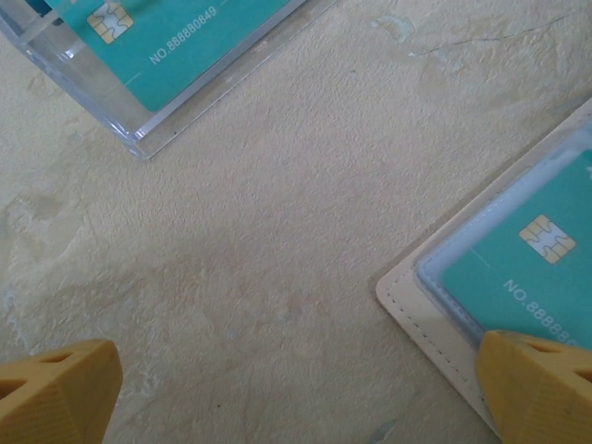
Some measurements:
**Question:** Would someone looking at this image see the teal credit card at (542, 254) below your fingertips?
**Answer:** No.

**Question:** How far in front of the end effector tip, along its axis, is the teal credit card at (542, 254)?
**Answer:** 1.3 cm.

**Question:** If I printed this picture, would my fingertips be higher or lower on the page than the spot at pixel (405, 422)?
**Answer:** Higher.

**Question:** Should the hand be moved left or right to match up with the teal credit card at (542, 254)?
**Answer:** Right.

